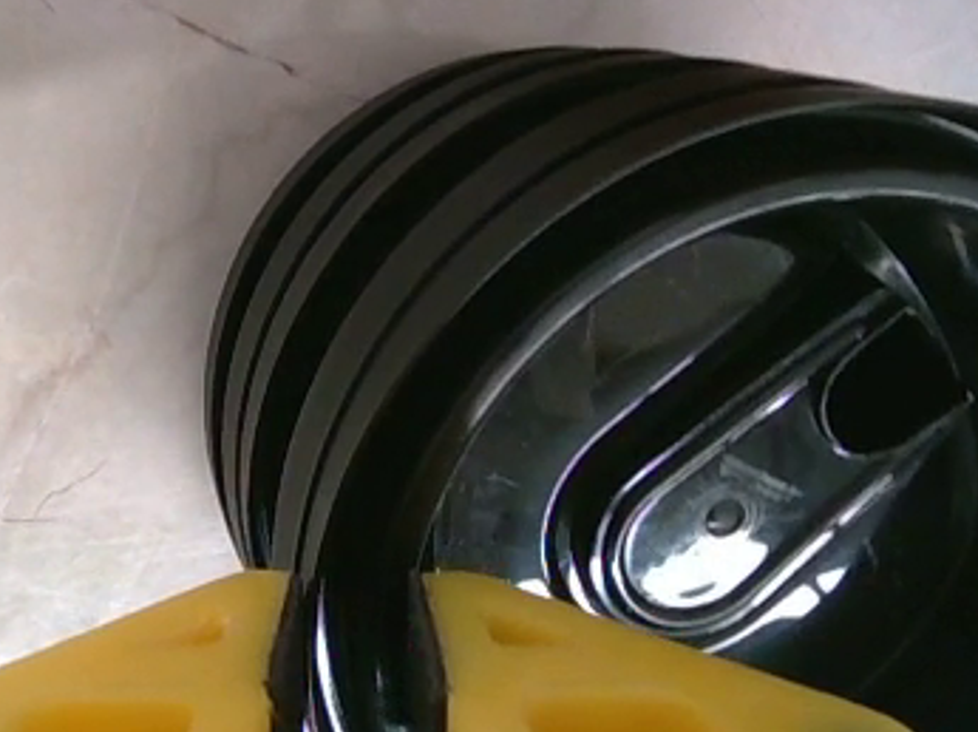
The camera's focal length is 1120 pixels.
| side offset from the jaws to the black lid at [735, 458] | Right 4.0 cm |
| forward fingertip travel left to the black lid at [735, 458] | 2.5 cm |
